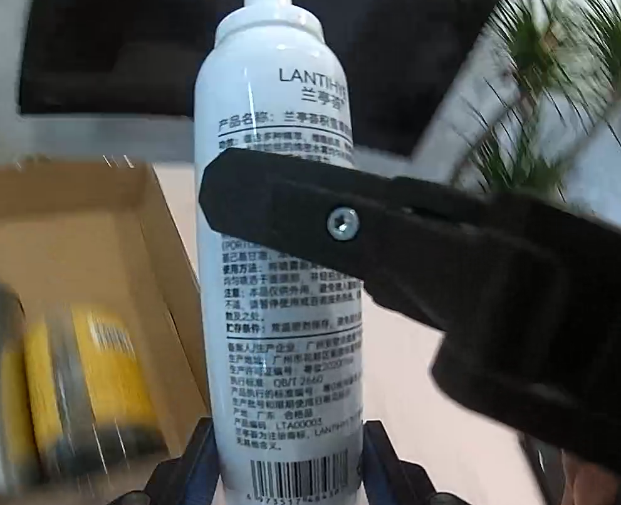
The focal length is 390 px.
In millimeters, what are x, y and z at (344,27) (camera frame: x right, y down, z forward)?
(86, -541, 805)

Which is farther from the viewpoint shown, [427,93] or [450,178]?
[450,178]

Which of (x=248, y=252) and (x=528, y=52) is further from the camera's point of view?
(x=528, y=52)

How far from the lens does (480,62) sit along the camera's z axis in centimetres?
108.6

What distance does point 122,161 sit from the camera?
1.340ft

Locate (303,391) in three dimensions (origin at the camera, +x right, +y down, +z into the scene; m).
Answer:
(-0.002, 0.036, 0.097)

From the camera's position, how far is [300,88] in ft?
0.333

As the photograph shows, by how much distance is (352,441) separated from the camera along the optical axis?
0.104 meters

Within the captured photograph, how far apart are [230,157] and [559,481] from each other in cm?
56.4

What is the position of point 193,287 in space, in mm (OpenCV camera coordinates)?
(-99, 28, 315)

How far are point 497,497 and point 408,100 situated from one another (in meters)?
0.996

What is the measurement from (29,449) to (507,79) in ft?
4.643

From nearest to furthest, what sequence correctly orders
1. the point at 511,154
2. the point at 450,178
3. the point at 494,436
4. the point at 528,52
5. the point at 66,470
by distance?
the point at 66,470 → the point at 494,436 → the point at 528,52 → the point at 511,154 → the point at 450,178

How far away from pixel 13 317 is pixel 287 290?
0.233 metres

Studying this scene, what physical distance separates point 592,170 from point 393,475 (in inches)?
60.94

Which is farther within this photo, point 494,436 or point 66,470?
point 494,436

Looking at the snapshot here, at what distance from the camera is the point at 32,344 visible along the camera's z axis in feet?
0.636

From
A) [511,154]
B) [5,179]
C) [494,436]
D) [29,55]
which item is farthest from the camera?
[511,154]

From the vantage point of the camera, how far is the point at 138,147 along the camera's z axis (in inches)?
40.39

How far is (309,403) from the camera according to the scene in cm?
9.7

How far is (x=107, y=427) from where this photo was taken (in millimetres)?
171

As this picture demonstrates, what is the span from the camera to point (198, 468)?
88 mm

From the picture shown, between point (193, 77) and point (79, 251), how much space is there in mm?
531
